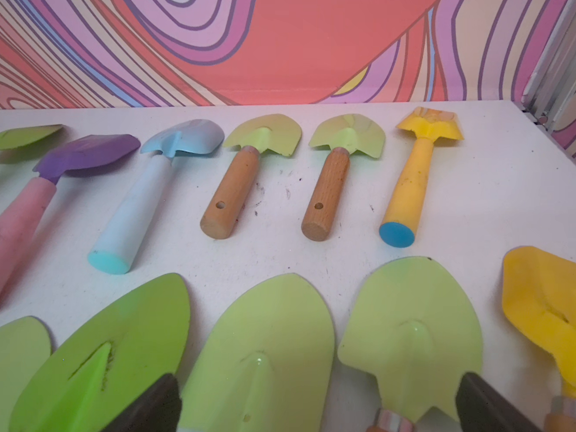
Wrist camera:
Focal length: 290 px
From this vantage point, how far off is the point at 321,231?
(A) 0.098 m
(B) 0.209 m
(B)
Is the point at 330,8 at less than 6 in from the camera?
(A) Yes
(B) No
(B)
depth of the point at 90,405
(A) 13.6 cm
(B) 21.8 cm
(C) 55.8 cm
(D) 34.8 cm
(A)
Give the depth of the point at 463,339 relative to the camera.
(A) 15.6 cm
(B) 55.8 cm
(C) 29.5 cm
(A)
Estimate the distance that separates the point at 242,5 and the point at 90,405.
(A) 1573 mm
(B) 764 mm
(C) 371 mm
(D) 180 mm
(C)
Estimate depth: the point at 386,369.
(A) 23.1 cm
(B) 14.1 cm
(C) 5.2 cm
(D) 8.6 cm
(B)
